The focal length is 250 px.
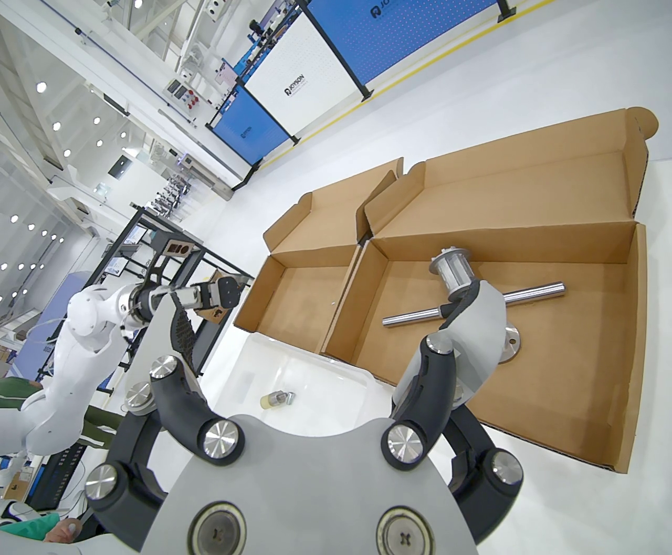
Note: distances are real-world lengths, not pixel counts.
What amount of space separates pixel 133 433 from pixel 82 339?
19.88 inches

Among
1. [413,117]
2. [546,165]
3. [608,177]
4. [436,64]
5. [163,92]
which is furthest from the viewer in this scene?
[163,92]

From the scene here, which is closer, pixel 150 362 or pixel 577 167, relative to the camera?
pixel 150 362

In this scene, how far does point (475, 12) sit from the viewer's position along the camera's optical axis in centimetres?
201.3

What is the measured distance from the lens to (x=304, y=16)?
2431 millimetres

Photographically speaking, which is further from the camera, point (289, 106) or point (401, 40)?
point (289, 106)

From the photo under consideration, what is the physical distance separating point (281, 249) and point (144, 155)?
5.293m

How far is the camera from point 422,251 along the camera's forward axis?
0.413 m

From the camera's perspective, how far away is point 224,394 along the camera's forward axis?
1.462ft

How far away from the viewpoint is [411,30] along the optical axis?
7.417 ft

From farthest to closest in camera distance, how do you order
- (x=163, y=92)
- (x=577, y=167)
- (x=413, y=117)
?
(x=163, y=92) → (x=413, y=117) → (x=577, y=167)

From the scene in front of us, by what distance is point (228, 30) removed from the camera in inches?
149.09

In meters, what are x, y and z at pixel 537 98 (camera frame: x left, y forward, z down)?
(-1.112, 1.292, -0.937)

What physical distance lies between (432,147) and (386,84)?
5.499ft

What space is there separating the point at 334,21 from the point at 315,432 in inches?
132.69

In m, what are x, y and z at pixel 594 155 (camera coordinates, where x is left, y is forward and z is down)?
(-0.383, 0.344, -0.169)

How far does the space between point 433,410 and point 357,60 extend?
3.441 metres

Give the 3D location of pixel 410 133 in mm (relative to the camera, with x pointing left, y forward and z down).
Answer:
(-591, 1912, -1044)

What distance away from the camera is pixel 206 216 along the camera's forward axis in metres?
4.275

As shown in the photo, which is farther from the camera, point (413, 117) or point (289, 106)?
point (289, 106)

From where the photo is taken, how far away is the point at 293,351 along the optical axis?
435 millimetres

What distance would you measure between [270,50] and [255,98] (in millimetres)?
662

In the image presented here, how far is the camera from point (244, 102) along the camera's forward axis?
3403 mm
